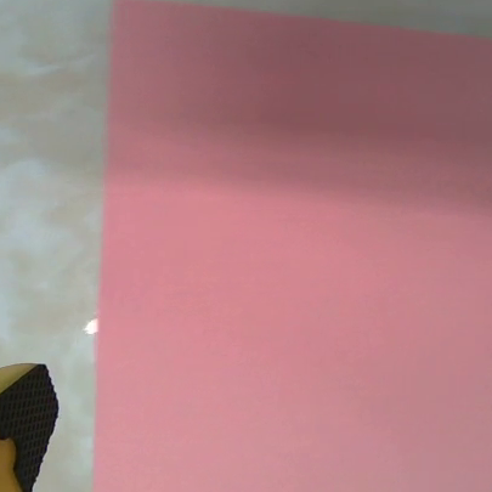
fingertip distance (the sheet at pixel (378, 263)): 0.063 m.
